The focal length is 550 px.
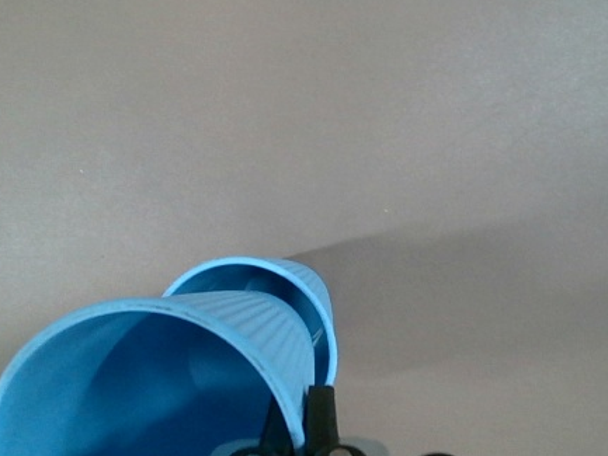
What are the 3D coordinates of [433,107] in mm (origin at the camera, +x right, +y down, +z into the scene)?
(76, -71, 312)

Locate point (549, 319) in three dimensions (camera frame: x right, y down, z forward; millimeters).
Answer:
(145, 54, 310)

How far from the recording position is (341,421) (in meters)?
0.334

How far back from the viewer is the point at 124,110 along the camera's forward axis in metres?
0.342

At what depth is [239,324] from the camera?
144mm

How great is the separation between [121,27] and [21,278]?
172 millimetres

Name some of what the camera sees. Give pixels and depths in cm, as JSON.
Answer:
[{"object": "held cup", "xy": [129, 410], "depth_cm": 19.2}]

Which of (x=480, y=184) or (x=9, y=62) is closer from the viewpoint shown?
(x=480, y=184)

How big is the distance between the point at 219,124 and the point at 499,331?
0.209m

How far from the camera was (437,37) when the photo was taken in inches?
12.17

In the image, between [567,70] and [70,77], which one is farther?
[70,77]

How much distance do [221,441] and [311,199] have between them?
0.513 ft

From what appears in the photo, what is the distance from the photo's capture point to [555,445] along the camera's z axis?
0.315 metres

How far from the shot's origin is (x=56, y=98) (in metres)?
0.349

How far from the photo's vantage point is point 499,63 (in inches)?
12.00

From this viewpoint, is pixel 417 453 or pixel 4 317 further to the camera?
pixel 4 317

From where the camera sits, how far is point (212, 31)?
330 millimetres

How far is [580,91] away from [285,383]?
25.9cm
